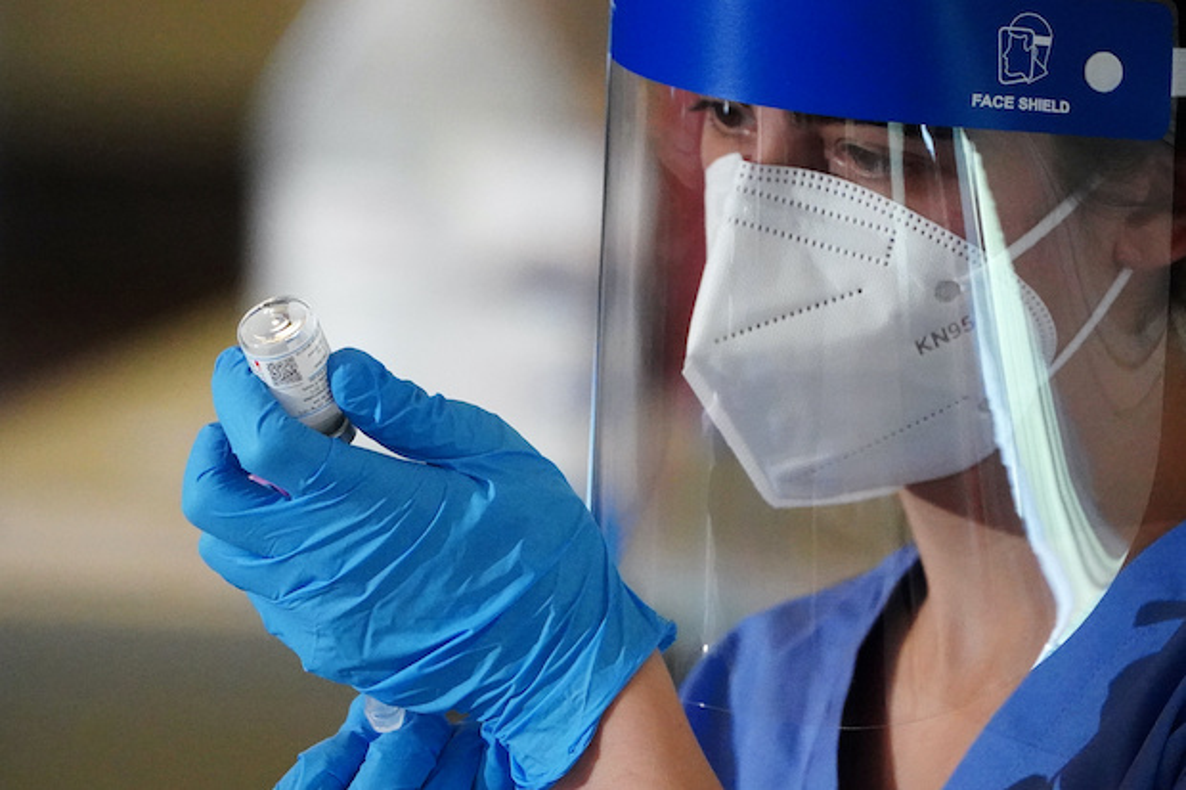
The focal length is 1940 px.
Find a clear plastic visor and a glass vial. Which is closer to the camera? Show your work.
Clear plastic visor: at (873, 393), depth ≈ 58.0 cm
Glass vial: at (293, 362), depth ≈ 52.6 cm
Compare the depths: 52.6 < 58.0
Closer to the camera: glass vial
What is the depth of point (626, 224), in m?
0.62
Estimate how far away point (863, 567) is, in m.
0.59
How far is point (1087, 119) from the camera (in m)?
0.57
